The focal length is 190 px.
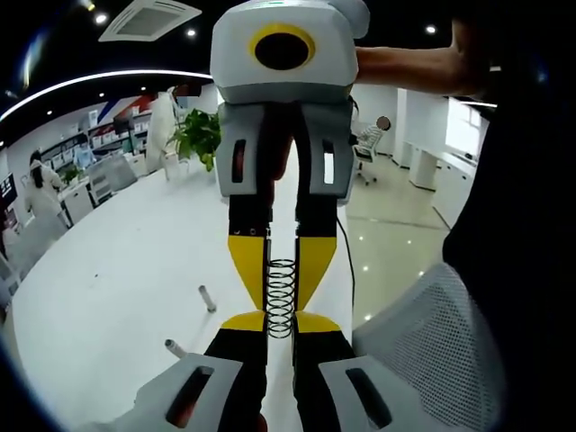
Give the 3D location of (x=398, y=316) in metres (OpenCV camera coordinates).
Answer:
(0.141, 0.112, 0.182)

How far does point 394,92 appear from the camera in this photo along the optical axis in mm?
3587

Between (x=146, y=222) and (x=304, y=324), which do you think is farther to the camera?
(x=146, y=222)

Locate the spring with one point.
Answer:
[281, 298]

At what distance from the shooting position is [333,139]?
0.100 meters

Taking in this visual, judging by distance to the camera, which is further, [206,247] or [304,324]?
[206,247]

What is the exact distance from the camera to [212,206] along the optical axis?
588 mm

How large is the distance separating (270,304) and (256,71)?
132 mm

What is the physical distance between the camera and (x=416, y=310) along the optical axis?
0.161 meters

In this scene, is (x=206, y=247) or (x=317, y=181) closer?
(x=317, y=181)

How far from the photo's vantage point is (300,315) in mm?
97

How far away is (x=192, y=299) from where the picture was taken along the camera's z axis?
0.960ft

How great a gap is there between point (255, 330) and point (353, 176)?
9.8 cm

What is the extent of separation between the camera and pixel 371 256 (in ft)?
5.036

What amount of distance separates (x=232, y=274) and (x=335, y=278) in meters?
0.194

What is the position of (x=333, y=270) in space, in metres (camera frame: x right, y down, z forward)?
(0.097, 0.089, 0.352)

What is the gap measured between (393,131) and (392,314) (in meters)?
5.599

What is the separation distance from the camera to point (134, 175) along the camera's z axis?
5.852ft
